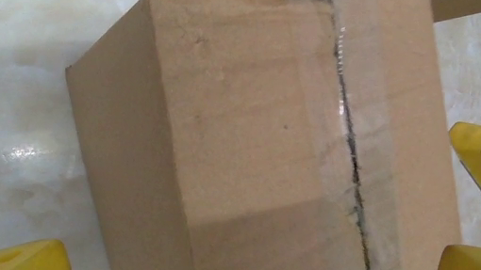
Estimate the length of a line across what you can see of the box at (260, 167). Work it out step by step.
Actual size ~ 20.0 cm
Endpoints: (87, 171), (451, 164)
Size in the image = sqrt((451 - 87)**2 + (171 - 164)**2) = 364 px
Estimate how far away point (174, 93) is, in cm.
10.2
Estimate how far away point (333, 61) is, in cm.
13.3
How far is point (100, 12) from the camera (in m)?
0.244
